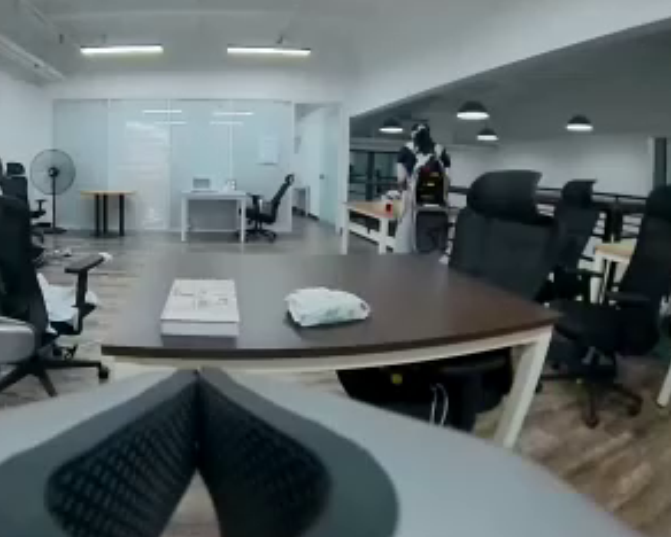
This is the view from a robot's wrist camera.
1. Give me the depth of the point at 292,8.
425 centimeters
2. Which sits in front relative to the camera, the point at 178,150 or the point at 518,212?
The point at 518,212
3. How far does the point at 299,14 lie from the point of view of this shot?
436 centimeters
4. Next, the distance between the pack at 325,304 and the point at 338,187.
548 centimeters
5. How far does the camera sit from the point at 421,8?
369 centimeters
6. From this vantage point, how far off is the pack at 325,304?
86 centimeters
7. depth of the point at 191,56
474 centimeters
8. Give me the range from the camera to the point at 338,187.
613 centimeters
